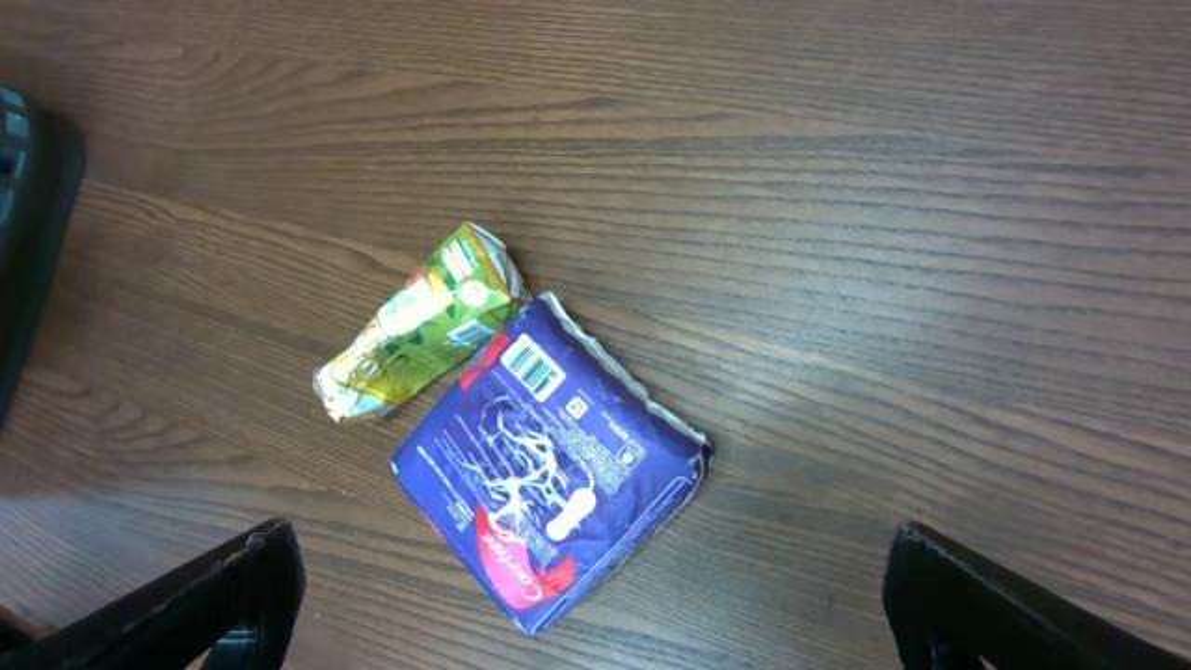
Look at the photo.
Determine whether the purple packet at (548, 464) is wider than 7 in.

no

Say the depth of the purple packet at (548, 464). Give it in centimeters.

29.0 cm

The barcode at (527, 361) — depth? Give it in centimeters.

29.9 cm

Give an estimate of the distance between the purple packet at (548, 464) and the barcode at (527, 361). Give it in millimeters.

51 mm

